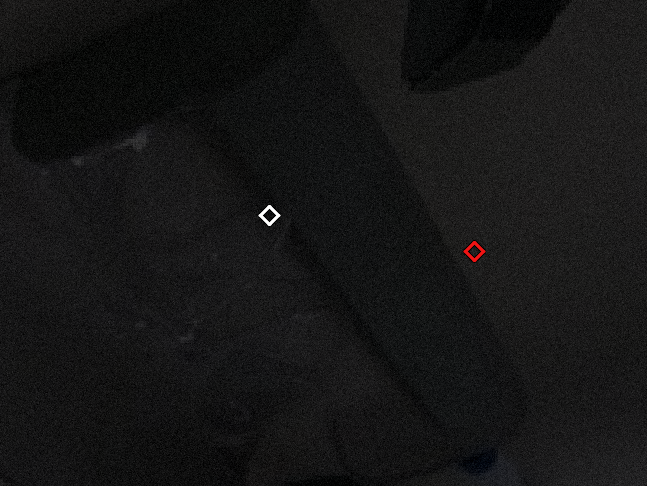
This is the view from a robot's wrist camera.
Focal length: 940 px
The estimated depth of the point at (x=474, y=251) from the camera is 221 mm.
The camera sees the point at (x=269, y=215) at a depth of 204 mm.
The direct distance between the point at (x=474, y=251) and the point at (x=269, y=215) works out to 50 mm.
